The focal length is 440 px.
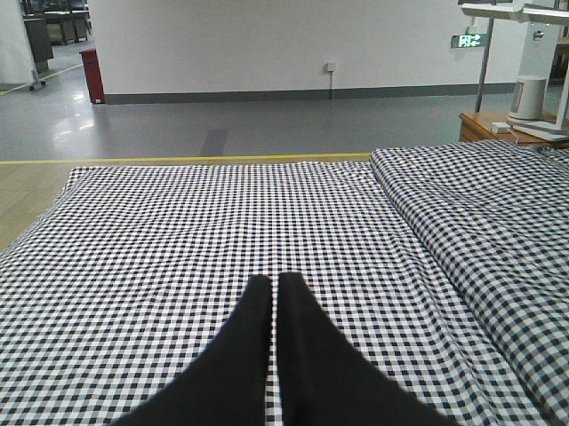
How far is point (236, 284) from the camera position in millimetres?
876

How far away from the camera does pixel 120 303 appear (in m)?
0.830

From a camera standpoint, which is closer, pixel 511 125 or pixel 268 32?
pixel 511 125

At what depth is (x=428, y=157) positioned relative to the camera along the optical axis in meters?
1.320

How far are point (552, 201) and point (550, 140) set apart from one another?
0.759 metres

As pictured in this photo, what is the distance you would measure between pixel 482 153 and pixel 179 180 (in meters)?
0.908

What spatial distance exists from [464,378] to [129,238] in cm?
76.3

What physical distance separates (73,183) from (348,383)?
4.849 feet

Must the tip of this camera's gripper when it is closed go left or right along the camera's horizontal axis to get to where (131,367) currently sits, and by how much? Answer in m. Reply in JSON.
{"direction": "left", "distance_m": 0.218}

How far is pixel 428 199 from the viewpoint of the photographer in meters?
1.071

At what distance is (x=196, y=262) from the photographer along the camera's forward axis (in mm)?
951

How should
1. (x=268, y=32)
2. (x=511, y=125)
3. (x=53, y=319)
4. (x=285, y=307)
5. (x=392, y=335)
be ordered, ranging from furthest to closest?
(x=268, y=32) > (x=511, y=125) > (x=53, y=319) > (x=392, y=335) > (x=285, y=307)

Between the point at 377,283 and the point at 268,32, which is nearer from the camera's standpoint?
the point at 377,283

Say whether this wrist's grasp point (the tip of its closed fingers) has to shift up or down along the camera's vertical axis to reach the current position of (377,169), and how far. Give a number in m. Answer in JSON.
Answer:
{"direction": "up", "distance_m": 0.113}

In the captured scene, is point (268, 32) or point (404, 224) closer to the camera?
point (404, 224)

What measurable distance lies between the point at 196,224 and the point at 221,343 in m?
1.043

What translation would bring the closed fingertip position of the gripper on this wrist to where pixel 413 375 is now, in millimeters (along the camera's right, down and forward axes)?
(207, 236, 537)

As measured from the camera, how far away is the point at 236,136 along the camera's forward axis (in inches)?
133.92

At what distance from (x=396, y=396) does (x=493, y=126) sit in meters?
1.916

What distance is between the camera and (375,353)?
0.700 meters

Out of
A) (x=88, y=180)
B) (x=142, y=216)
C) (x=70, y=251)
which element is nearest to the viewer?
(x=70, y=251)

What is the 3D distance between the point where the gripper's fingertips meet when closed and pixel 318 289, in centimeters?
75.7

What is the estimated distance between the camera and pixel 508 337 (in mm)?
671

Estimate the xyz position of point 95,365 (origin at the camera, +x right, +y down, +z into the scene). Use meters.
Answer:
(-0.275, 0.263, 0.692)

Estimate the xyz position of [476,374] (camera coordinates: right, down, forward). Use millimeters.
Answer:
(298, 262, 653)

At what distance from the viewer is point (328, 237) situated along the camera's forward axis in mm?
1036

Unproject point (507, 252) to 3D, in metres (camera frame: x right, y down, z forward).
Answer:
(0.432, 0.104, 0.823)
